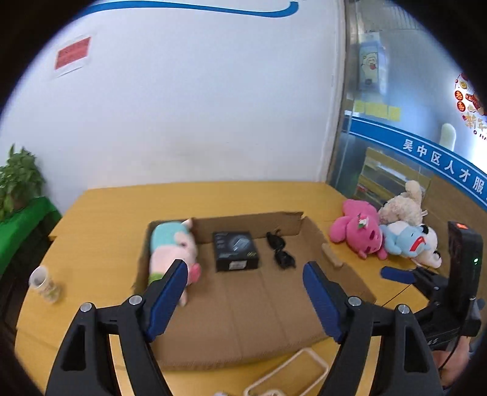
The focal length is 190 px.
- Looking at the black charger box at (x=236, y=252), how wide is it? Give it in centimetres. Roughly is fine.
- 10 centimetres
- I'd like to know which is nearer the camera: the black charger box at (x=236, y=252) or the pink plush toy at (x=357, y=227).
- The black charger box
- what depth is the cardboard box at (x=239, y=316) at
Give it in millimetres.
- 327 millimetres
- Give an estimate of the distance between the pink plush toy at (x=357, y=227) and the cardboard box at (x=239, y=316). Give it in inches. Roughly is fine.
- 17 inches
